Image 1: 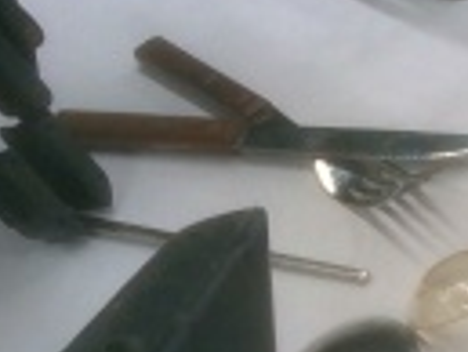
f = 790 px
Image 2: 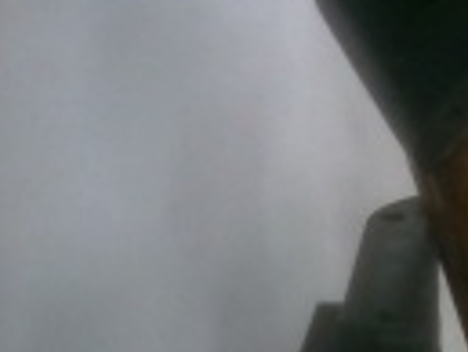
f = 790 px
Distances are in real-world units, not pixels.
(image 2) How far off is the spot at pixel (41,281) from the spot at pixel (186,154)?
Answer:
29 mm
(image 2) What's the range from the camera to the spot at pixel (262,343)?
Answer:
128 mm
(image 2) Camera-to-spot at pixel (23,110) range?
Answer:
128 mm
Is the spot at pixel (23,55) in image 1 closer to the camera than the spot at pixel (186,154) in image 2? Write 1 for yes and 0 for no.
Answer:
0
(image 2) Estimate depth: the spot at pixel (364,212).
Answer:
139 mm
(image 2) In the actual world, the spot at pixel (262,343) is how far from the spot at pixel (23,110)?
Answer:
50 mm
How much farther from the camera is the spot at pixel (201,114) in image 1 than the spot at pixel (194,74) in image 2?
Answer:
221 mm
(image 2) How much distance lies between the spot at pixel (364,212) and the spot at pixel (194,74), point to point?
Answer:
37 mm
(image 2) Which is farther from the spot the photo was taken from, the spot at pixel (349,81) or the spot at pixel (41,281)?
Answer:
the spot at pixel (349,81)
